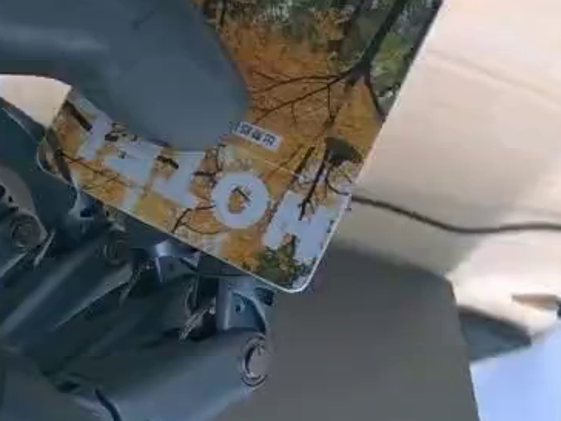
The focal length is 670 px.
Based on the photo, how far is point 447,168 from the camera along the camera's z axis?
0.394 metres

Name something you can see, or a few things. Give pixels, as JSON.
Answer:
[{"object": "card", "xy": [287, 70]}]

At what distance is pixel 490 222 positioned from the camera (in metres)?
0.438

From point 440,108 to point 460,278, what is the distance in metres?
0.194

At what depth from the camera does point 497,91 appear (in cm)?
33.4

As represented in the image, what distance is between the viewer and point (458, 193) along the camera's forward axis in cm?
41.4

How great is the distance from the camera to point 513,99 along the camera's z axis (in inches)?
13.27

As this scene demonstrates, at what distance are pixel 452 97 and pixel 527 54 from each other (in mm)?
42

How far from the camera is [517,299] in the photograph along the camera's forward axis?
0.528 metres

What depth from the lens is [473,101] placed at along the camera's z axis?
0.342 m

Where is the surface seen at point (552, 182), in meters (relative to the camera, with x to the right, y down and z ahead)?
(0.153, -0.016, 0.393)

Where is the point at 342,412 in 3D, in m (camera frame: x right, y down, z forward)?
(0.035, 0.115, 0.384)

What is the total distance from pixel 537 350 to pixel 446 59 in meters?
0.330

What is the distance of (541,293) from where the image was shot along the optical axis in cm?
51.1
